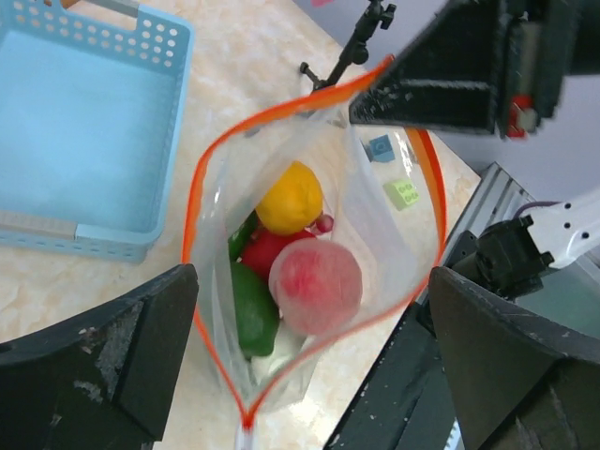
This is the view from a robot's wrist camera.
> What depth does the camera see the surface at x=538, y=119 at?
17.7 cm
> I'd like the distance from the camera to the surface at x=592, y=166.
67.6 cm
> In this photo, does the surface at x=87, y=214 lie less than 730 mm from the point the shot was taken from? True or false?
true
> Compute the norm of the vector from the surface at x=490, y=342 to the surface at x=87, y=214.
41.7 cm
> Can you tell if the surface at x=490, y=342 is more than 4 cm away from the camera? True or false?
true
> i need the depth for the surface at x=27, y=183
40.6 cm
